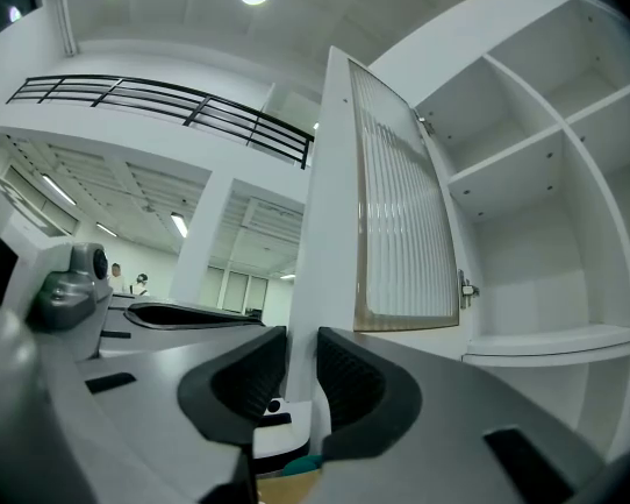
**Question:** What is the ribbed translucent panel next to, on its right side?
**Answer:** The ribbed panel is next to the open white shelves.

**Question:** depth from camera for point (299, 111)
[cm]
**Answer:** about 280 centimetres

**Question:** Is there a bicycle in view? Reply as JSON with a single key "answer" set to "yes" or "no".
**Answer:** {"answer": "no"}

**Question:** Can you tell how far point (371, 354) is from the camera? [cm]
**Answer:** about 7 centimetres

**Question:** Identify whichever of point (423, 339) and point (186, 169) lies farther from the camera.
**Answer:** point (186, 169)

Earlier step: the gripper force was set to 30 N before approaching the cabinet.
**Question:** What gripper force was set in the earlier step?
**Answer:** 30 N

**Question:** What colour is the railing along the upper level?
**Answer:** The railing is black.

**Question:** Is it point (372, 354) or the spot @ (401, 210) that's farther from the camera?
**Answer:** the spot @ (401, 210)

